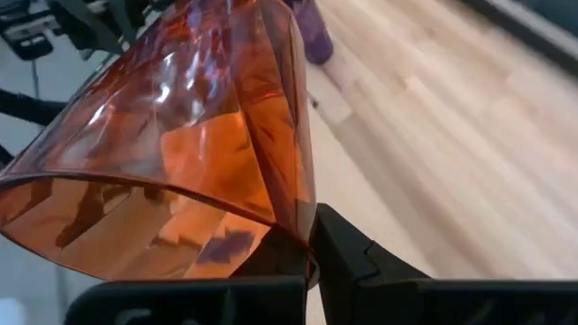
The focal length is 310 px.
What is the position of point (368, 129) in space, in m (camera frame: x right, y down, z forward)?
(0.144, -0.060, 0.561)

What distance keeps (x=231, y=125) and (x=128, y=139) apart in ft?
0.102

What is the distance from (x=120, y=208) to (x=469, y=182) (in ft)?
1.581

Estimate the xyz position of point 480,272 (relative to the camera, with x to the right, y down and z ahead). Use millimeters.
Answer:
(269, 155, 429)

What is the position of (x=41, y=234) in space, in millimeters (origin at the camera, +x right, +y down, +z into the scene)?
(-92, 27, 111)

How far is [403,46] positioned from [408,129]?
166 millimetres

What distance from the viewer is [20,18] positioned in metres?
0.298

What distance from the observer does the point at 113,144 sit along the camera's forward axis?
8.9 centimetres

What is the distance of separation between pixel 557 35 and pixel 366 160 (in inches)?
12.90

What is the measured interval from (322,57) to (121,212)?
0.554m

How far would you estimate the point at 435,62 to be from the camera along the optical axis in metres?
0.535

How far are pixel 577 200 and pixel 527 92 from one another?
0.165m

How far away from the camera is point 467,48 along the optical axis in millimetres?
516

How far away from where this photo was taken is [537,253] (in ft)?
1.334

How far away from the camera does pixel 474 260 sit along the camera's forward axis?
0.435 metres

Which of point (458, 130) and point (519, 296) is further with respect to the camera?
point (458, 130)

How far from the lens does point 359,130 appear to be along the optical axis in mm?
567

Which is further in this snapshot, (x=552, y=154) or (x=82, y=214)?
(x=552, y=154)

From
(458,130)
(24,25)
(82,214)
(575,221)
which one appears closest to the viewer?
(82,214)

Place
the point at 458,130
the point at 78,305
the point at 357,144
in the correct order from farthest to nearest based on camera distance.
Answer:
the point at 357,144, the point at 458,130, the point at 78,305

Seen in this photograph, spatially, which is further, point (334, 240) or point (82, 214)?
point (82, 214)

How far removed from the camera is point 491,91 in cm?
48.2

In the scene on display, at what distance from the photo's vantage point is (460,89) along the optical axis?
504 mm
